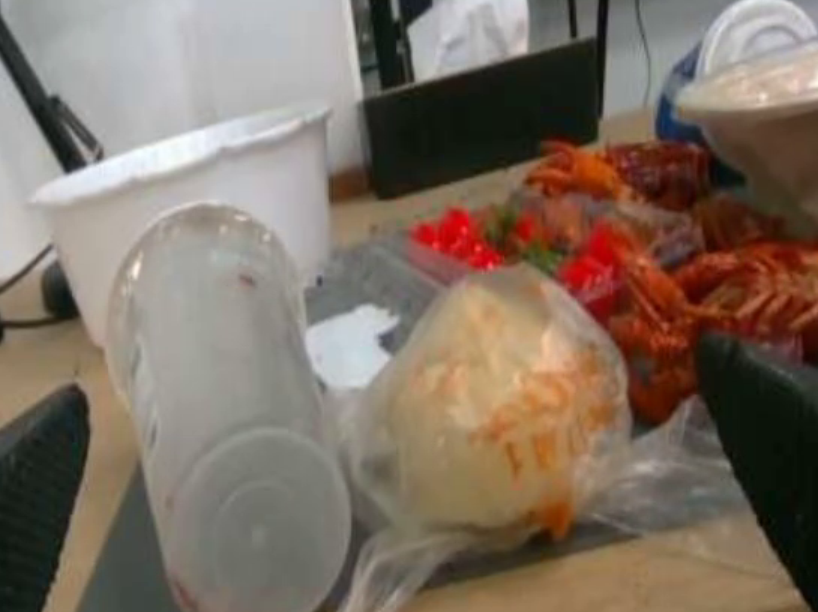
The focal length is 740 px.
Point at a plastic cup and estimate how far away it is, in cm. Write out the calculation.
Position in the image: (212, 375)
Opposite edges: (138, 443), (322, 400)
Span in pixels = sqrt((322 - 138)^2 + (443 - 400)^2) = 189 px
Real span: about 5.9 cm
Distance from the camera = focal length * real span / span in pixels = 740 * 5.9 / 189 = 23.1 cm
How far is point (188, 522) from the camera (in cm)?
20.4
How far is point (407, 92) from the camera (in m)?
0.687
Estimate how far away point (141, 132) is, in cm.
80.5
